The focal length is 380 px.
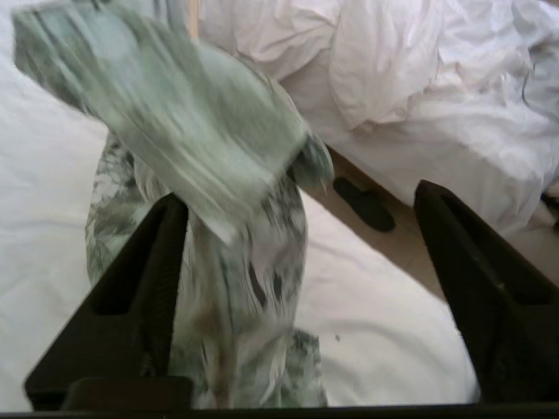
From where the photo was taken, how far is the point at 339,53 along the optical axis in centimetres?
94.1

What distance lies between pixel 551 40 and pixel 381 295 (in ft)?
3.567

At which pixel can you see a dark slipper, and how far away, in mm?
(364, 204), 1347 mm

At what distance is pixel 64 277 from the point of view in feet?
1.474

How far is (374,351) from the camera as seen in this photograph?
489mm

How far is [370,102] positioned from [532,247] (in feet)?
3.451

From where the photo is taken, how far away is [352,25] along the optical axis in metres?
0.910

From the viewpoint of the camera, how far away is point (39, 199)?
52.2 cm

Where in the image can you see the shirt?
(174,123)

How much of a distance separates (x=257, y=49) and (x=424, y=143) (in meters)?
0.484

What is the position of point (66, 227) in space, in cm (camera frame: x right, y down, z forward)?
(-28.5, 2.5, 49.5)

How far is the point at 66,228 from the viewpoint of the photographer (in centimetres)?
49.4

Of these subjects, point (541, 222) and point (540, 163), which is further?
point (541, 222)

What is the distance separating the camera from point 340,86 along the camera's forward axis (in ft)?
3.226

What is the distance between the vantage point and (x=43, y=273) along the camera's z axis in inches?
17.90

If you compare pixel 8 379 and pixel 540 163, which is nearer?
pixel 8 379

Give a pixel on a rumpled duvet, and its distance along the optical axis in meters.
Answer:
(419, 87), 0.906 meters

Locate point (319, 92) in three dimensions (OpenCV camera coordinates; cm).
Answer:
(10.7, -31.4, 102.3)

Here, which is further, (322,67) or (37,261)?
(322,67)

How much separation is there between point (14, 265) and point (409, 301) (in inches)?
20.84
